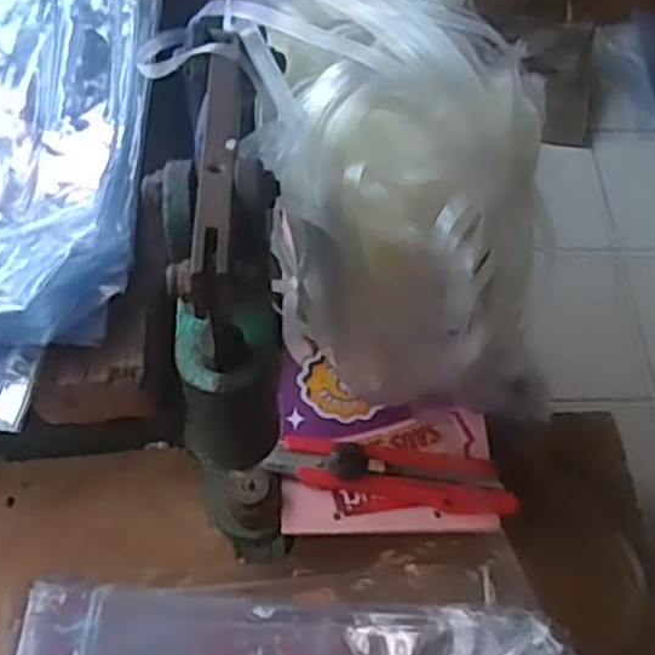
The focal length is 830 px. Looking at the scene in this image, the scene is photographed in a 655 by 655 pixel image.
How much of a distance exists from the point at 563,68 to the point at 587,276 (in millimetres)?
449

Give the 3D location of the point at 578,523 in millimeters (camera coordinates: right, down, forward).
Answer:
(160, 125, 525)

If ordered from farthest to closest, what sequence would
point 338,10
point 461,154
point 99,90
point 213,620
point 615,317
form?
1. point 615,317
2. point 99,90
3. point 213,620
4. point 338,10
5. point 461,154

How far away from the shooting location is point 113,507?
0.50 m

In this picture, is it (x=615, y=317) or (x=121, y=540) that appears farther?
(x=615, y=317)

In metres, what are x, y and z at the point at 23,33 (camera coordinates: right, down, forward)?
(-0.220, -0.213, 0.604)

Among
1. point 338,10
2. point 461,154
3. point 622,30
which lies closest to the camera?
point 461,154

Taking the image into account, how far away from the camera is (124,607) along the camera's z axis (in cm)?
46.3

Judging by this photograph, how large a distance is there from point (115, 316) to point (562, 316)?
4.038 ft

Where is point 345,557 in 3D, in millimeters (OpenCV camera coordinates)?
(11, 140, 501)

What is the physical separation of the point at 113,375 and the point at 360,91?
21.4cm

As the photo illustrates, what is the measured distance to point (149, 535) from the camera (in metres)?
0.50

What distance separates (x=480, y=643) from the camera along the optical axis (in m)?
0.45

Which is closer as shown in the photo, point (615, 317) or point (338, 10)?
point (338, 10)

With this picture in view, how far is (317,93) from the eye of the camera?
1.262 feet

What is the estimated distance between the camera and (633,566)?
0.52 m

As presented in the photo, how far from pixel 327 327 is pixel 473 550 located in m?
0.18

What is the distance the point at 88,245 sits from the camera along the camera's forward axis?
461 mm

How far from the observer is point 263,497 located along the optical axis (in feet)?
1.53

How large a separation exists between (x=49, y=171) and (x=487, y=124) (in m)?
0.29

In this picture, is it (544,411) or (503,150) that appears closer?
(503,150)

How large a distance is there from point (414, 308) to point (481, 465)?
4.51 inches

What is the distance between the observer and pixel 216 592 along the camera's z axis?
0.48 meters
